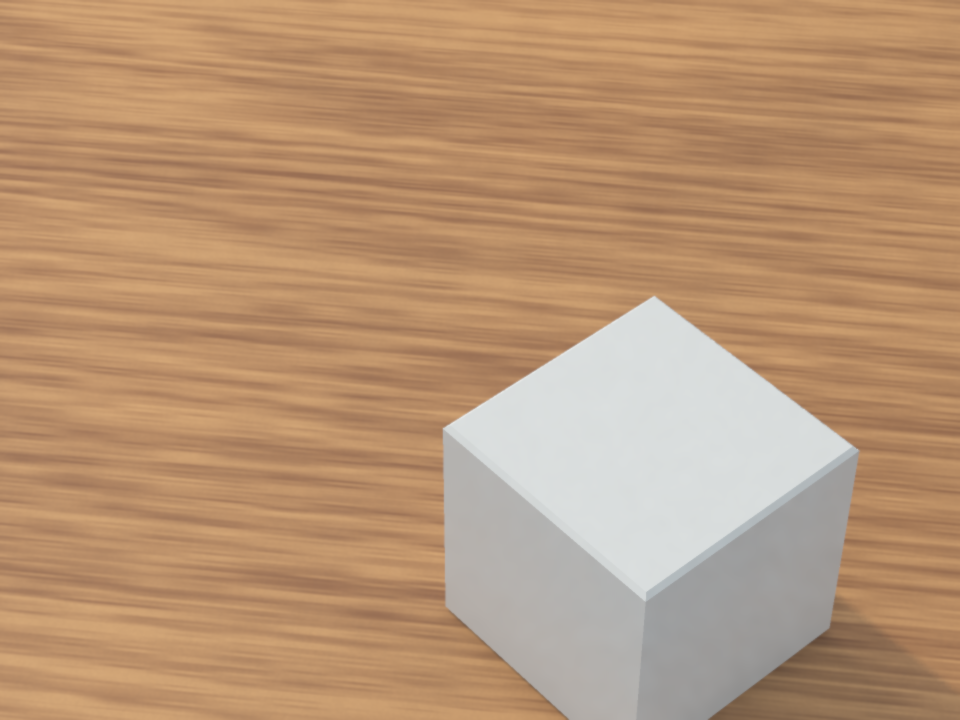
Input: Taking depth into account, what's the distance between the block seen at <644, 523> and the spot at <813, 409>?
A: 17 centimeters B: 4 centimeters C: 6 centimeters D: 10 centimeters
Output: D
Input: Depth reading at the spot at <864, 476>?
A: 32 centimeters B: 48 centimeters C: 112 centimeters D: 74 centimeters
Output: B
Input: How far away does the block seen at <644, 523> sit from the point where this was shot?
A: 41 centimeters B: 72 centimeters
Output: A
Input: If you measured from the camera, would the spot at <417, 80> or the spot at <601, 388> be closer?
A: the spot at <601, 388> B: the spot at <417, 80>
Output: A
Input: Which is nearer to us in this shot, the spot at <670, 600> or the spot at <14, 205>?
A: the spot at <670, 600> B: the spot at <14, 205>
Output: A
